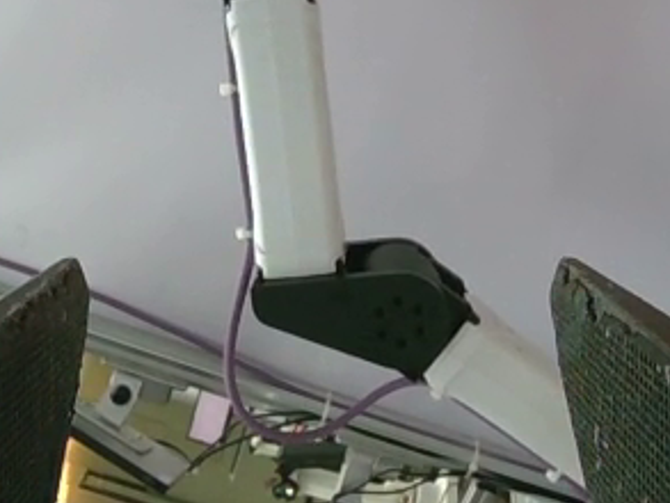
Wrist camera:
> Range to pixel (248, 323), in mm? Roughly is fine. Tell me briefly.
About 1001 mm.
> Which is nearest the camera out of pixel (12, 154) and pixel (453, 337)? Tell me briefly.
Closer: pixel (453, 337)
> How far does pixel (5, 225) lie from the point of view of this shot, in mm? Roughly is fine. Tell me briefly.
Depth: 970 mm.
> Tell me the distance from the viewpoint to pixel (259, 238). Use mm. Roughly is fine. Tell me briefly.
Roughly 561 mm.
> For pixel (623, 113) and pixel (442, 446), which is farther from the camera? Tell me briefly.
Pixel (442, 446), I'd say.
